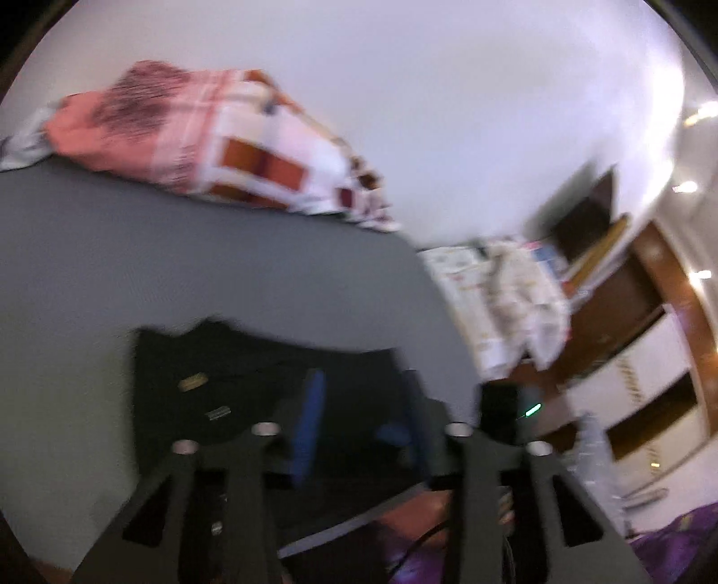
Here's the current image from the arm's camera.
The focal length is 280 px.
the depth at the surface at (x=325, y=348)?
360 mm

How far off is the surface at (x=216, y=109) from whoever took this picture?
293 mm

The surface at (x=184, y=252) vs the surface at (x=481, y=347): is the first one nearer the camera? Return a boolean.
true

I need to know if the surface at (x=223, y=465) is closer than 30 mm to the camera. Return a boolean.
false

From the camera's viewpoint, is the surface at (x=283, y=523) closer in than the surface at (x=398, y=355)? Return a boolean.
true

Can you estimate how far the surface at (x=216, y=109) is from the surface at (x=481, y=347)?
922 mm

